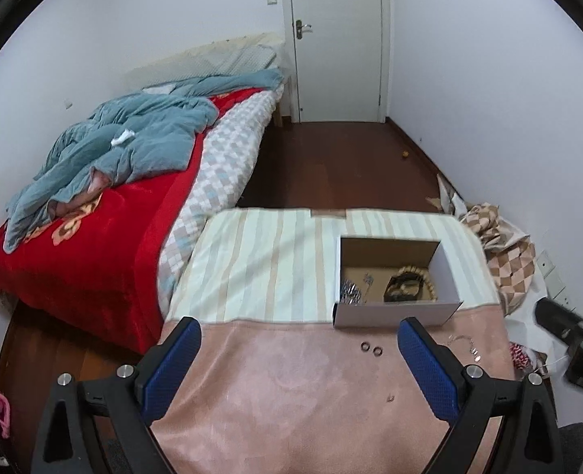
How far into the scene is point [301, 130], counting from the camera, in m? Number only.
2.095
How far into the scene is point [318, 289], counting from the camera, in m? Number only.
0.390
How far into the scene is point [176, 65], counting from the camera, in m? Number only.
1.691
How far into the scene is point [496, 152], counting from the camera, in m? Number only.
0.791
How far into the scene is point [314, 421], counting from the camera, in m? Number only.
0.245
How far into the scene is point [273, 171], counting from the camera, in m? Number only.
1.566
